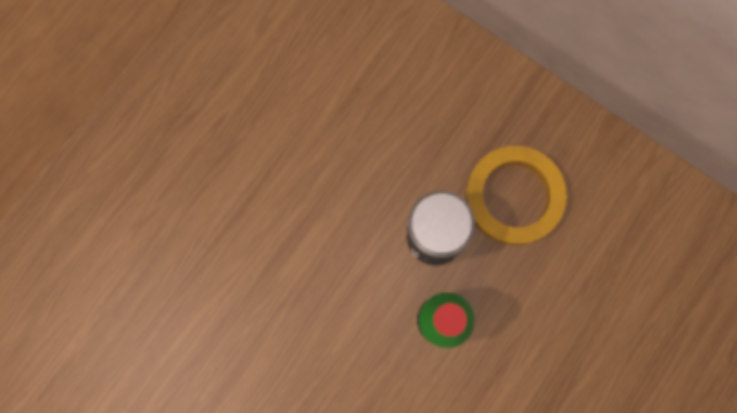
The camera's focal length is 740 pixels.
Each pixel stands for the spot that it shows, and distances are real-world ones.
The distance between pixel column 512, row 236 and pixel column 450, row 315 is 6.6 inches.
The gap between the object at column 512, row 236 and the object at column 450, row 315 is 3.2 inches.
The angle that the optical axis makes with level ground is 81°.
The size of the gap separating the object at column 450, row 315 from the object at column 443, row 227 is 1.3 inches.
